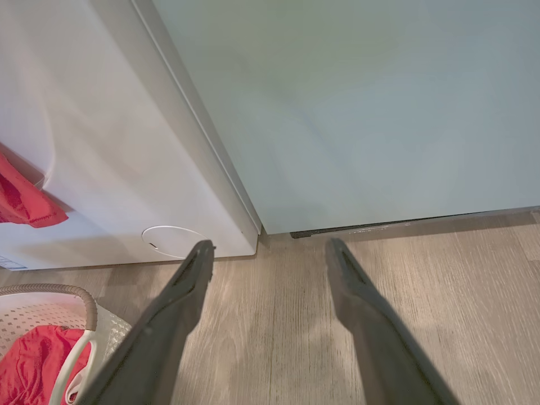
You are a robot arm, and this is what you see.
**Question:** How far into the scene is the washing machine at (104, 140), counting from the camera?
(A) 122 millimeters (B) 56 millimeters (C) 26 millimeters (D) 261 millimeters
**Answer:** (D) 261 millimeters

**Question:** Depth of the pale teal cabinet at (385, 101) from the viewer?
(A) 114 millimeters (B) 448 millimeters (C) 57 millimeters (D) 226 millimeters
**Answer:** (D) 226 millimeters

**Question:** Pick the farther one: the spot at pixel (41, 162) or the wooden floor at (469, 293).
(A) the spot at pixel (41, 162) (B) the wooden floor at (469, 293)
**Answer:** (B) the wooden floor at (469, 293)

